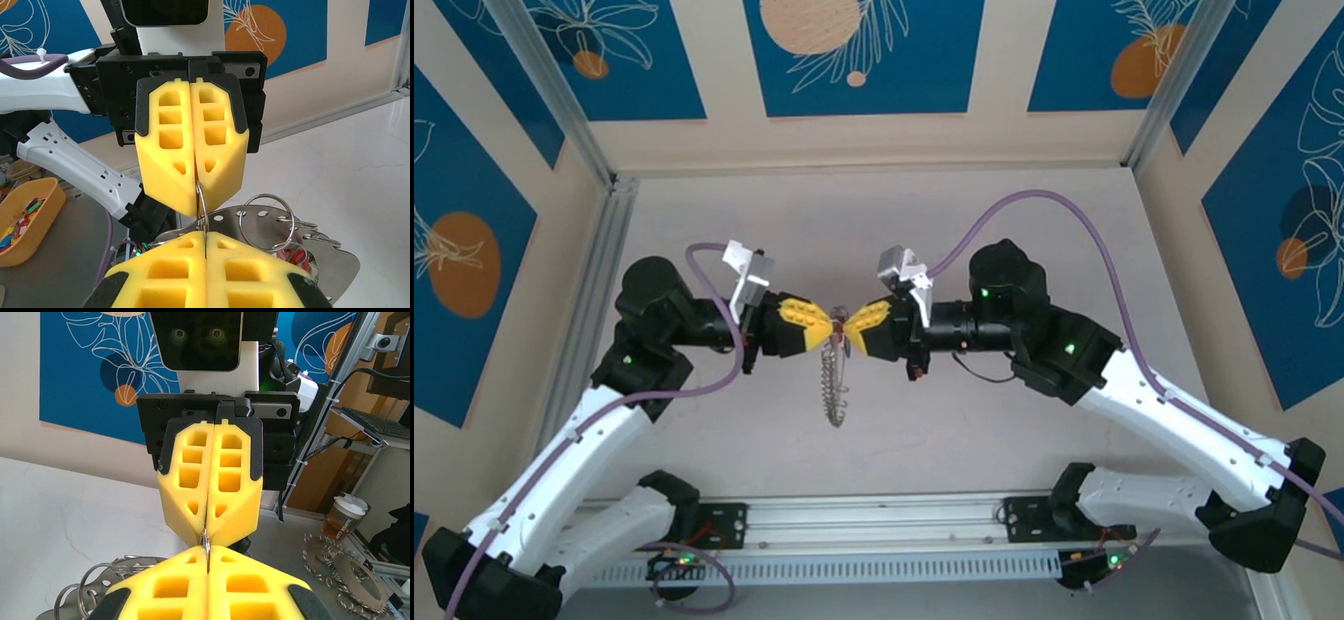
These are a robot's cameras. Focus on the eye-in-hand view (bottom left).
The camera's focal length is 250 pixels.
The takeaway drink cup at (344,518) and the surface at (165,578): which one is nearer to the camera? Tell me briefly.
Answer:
The surface at (165,578) is closest.
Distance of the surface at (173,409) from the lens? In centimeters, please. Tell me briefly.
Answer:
Looks like 15.7 cm.
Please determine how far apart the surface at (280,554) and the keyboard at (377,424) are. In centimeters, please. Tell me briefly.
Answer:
~43.7 cm
